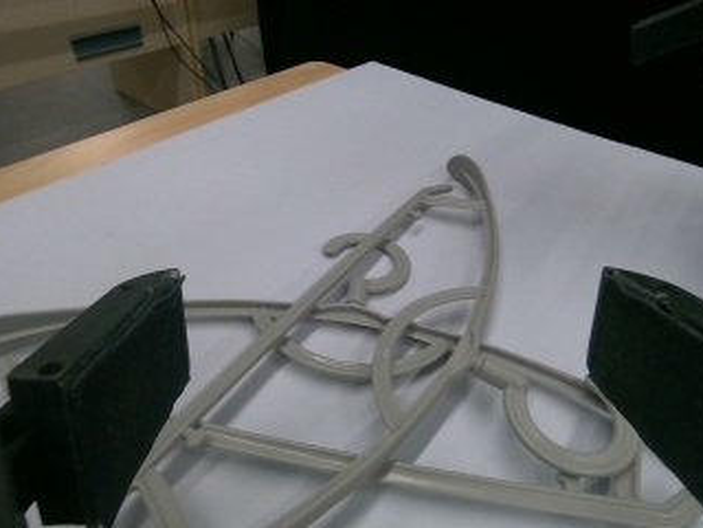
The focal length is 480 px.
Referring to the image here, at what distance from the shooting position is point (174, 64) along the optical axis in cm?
159.7

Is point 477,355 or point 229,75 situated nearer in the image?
point 477,355

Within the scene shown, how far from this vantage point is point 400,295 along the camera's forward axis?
31.8 cm

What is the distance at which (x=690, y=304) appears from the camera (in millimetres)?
78

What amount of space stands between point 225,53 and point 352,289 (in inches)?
70.03

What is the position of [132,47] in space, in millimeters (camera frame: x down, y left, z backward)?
(-648, 654, -1399)

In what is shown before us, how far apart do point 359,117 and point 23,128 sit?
1.656 meters

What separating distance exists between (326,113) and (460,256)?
25.4 centimetres

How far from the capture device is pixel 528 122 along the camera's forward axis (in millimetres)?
529

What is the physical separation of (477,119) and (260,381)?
1.303 feet

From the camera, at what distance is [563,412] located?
10.15 inches

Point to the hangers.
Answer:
(389,331)

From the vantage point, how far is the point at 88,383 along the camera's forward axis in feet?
0.205

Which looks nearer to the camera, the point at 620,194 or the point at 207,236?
the point at 207,236

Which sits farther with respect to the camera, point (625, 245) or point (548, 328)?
point (625, 245)

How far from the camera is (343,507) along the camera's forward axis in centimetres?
21.5

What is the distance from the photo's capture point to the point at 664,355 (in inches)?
3.04

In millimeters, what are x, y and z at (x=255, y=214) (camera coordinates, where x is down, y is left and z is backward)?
(-39, 76, -376)
